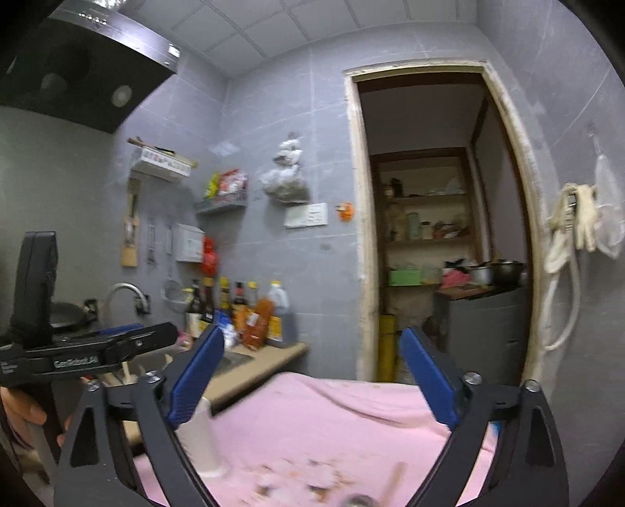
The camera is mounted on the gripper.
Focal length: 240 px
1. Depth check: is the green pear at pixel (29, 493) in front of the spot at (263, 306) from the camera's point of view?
not in the image
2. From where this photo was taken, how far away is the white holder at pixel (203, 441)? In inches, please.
~8.2 inches
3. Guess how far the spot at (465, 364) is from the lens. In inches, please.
~37.6 inches
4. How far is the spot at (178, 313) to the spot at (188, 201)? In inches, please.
~20.8 inches
